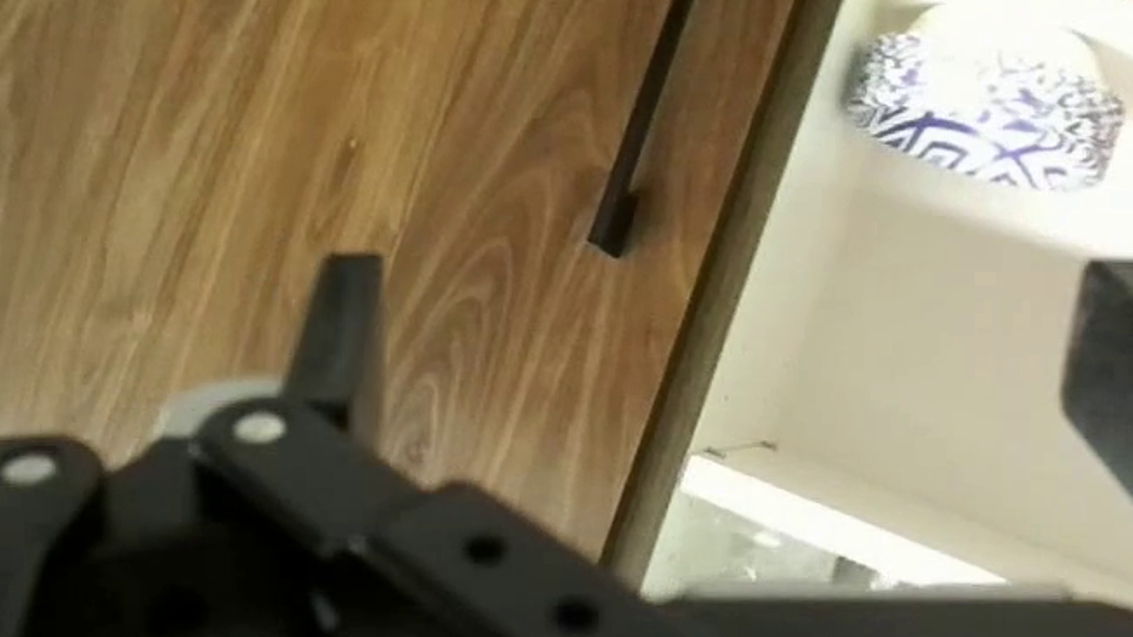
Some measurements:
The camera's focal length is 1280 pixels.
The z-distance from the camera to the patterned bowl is 26.6 in.
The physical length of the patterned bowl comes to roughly 5.4 in.
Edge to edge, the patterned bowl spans 3.5 in.
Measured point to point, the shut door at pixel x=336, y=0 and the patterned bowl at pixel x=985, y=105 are 15.1 in apart.
